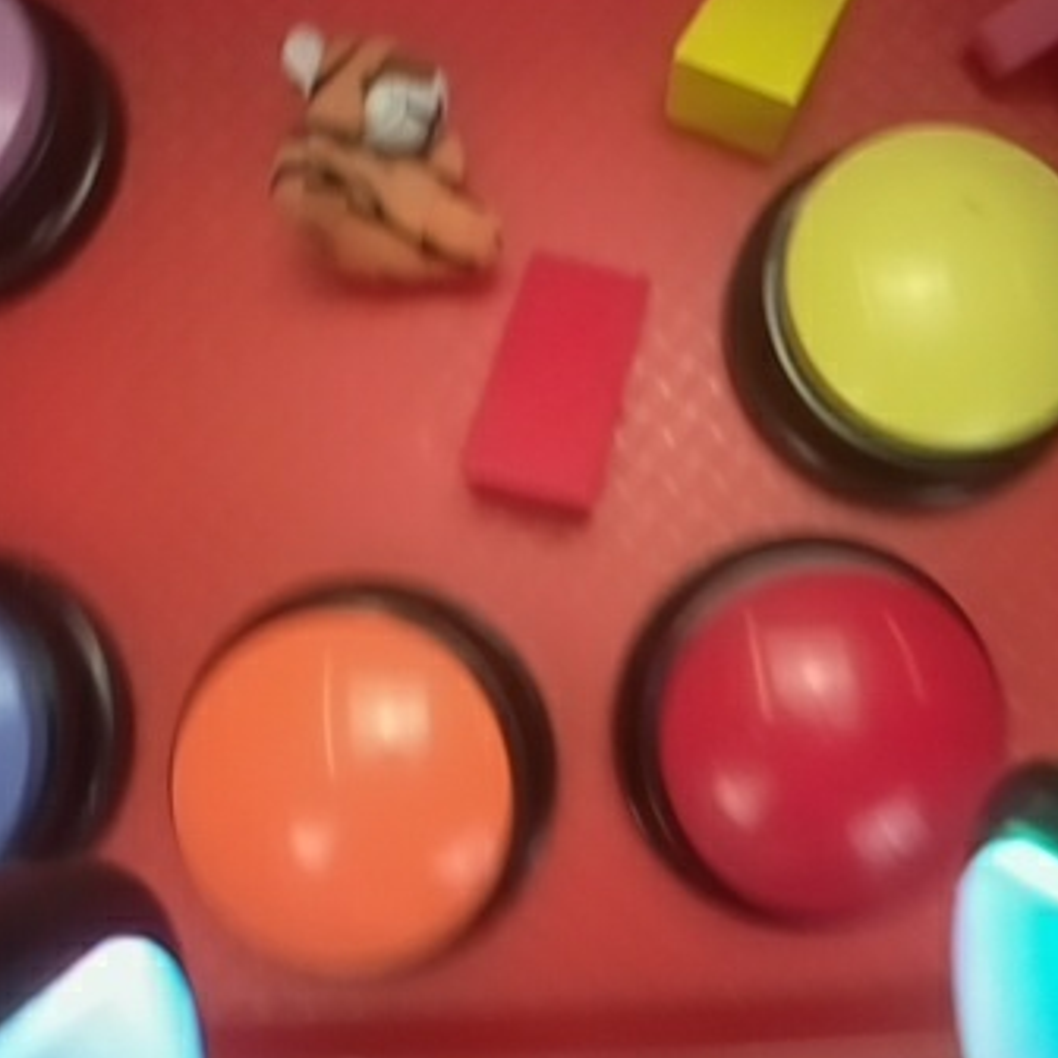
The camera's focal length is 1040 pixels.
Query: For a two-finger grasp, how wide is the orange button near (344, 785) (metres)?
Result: 0.07 metres
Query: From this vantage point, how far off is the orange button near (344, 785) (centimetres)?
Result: 21 centimetres
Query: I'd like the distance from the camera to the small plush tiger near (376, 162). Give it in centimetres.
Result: 22 centimetres
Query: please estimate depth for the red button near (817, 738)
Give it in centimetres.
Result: 21 centimetres
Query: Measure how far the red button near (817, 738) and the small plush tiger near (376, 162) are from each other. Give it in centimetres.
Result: 15 centimetres
